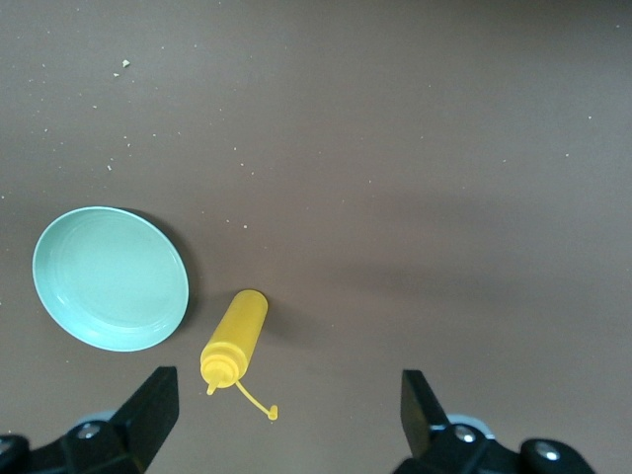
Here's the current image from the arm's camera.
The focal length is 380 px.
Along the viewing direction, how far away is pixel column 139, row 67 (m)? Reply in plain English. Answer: Looking through the camera, pixel column 139, row 67 is about 0.429 meters away.
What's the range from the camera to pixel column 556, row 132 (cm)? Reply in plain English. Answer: From the viewpoint of this photo, pixel column 556, row 132 is 43.6 centimeters away.
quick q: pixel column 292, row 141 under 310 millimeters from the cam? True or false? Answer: False
